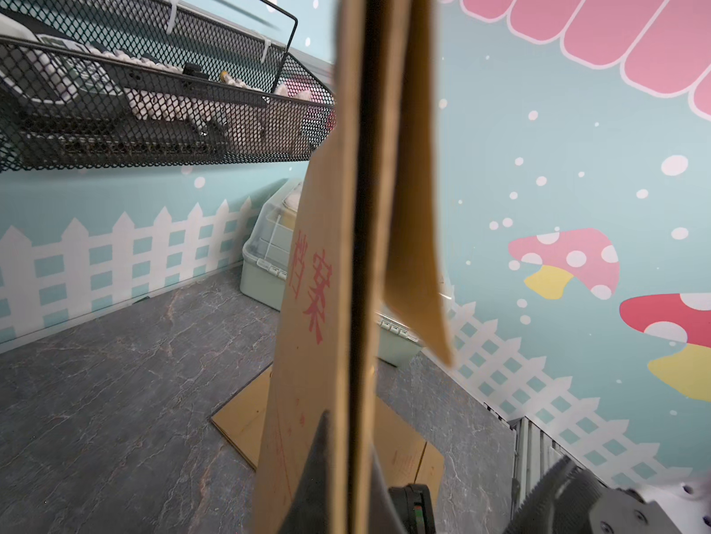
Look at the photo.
| deeper object, the surface at [685, 353] vs the surface at [265, 135] | The surface at [685, 353]. |
| dist the surface at [621, 417] to the surface at [36, 92] | 38.3 inches. |
| viewer distance to the surface at [276, 74] | 18.6 inches. |
| further back: the surface at [621, 417] or the surface at [36, 92] | The surface at [621, 417]. |
| the surface at [229, 463]/the surface at [324, 33] farther from lens | The surface at [324, 33]. |
| estimated 3D distance, the surface at [685, 353] to the surface at [229, 463] | 31.5 inches. |
